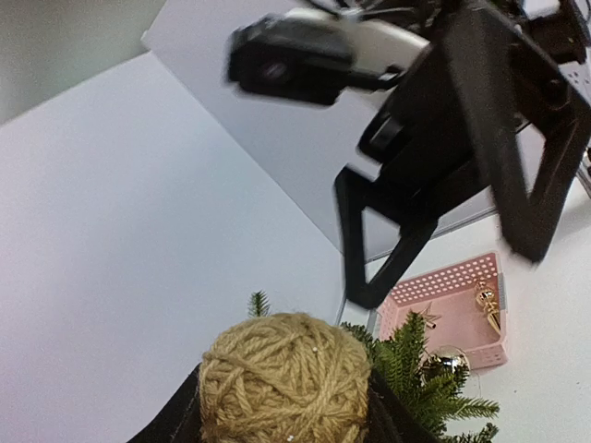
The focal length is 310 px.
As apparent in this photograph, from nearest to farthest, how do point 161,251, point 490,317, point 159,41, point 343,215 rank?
point 343,215, point 490,317, point 161,251, point 159,41

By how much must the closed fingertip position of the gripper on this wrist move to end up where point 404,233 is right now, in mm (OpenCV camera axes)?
(67, -43, 77)

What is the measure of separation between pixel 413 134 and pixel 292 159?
0.72 meters

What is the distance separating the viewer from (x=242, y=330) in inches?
3.27

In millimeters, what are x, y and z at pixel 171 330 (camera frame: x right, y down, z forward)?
(-220, 218, 545)

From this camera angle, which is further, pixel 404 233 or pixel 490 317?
pixel 490 317

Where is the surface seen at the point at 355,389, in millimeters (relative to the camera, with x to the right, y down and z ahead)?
(17, 44, 70)

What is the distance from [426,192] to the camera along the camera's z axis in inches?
6.66

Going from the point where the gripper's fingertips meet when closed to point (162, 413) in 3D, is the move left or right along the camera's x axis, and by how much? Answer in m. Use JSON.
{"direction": "left", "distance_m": 0.029}

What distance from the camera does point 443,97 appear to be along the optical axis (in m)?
0.11

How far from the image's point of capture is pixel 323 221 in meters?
0.96

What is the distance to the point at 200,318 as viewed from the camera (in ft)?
1.96

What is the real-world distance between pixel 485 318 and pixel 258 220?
1.918 feet

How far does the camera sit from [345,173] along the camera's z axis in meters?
0.17

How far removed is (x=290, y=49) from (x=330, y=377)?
0.12 m

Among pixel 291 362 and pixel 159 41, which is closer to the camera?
pixel 291 362

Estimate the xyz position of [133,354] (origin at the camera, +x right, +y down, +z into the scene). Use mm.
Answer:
(-271, 245, 475)

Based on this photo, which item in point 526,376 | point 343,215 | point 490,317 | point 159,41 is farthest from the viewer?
point 159,41

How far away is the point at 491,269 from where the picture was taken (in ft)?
1.75

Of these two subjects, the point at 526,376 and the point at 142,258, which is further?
the point at 142,258

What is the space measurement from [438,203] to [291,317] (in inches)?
4.90

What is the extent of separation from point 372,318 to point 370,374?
23.95 inches

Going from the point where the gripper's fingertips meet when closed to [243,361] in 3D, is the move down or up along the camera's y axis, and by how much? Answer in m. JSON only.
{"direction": "up", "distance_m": 0.018}

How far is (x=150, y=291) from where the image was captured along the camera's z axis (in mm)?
547

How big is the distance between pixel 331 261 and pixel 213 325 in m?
0.46

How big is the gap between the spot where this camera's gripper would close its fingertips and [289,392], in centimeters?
3.3

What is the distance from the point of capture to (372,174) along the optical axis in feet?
2.66
